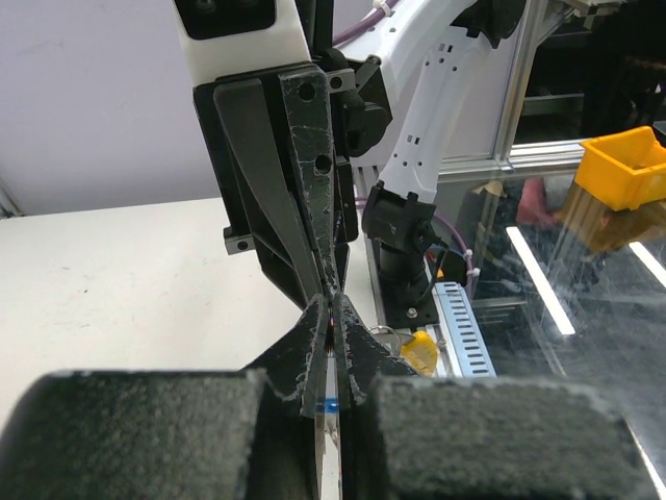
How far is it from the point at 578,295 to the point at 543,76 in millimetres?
2074

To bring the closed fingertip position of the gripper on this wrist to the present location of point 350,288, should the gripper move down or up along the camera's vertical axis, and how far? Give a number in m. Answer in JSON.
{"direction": "down", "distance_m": 0.031}

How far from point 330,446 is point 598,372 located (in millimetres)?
483

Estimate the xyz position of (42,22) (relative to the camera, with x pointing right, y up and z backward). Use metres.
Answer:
(-0.451, 0.358, -0.626)

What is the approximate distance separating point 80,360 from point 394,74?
519 mm

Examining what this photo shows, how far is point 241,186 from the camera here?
201 mm

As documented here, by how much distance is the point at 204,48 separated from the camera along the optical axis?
6.81 inches

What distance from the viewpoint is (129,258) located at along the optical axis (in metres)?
0.68

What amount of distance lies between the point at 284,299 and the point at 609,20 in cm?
220.5

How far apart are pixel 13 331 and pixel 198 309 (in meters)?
0.27

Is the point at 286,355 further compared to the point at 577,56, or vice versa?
the point at 577,56

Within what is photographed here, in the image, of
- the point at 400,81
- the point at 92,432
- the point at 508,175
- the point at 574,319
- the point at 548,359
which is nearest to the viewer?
the point at 92,432

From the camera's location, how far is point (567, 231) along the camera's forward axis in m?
0.65

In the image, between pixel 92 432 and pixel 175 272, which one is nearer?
pixel 92 432

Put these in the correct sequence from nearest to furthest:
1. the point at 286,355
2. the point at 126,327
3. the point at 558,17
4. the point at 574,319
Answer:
the point at 286,355
the point at 574,319
the point at 126,327
the point at 558,17

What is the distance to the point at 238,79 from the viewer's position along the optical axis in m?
0.18

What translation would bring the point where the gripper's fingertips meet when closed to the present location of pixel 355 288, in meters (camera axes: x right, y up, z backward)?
(0.031, -0.031, -0.440)

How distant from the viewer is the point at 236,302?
586 mm

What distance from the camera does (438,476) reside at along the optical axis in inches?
1.16

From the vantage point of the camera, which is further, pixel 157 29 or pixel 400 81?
pixel 157 29

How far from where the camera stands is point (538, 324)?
523 millimetres

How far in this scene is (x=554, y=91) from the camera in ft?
7.29

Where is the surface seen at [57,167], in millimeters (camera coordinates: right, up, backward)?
(-540, 170, -790)

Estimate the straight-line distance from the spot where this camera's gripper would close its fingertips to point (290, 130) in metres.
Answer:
0.08

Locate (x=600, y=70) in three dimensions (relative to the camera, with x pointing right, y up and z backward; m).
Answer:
(1.328, 0.912, -2.002)

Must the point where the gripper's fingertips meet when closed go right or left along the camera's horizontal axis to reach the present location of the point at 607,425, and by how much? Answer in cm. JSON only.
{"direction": "right", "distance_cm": 2.2}

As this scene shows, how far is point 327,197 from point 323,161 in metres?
0.02
